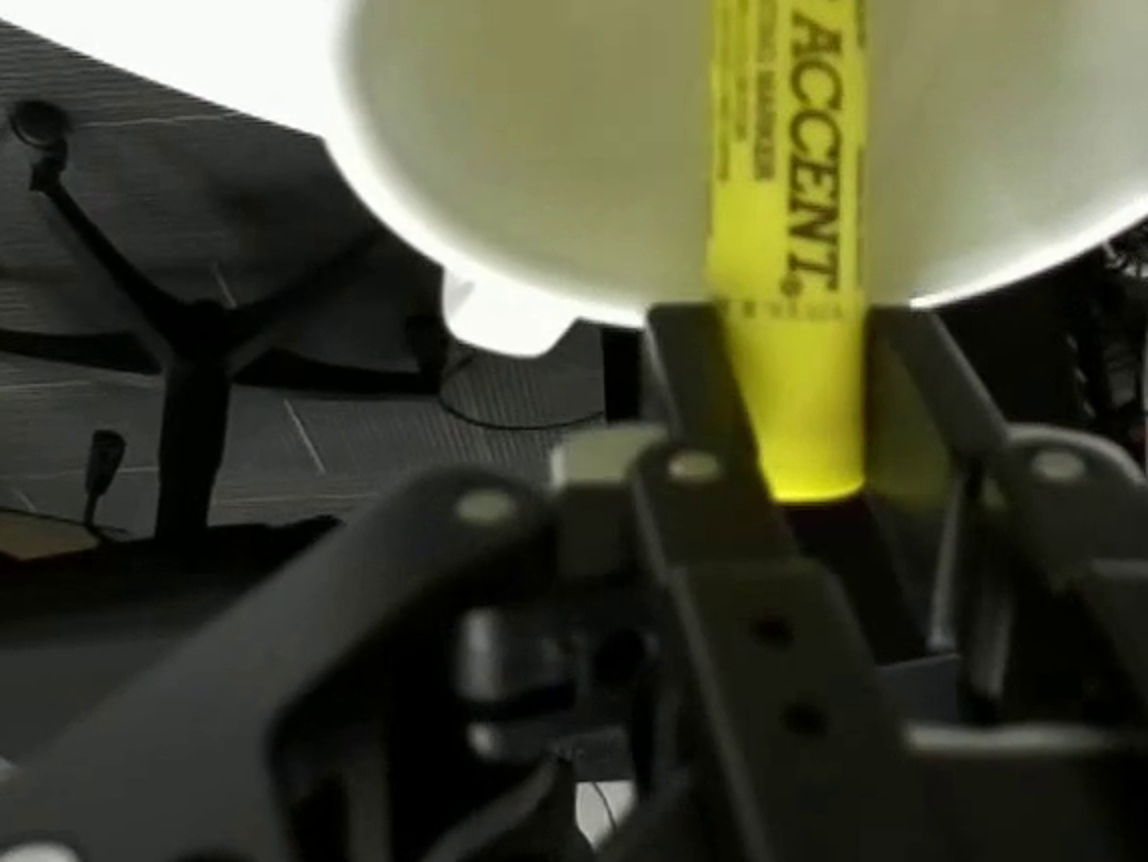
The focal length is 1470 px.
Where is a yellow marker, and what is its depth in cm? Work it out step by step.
Pixel: (789, 61)
Edges: (711, 113), (867, 113)
Span in the image = 867 - 711 = 156 px
Physical span ≈ 1.7 cm
Distance from the camera = focal length * physical span / span in the image = 1470 * 1.7 / 156 = 16.0 cm
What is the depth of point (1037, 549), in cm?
11.5
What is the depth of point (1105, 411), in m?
1.743
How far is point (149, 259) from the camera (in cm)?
175.7
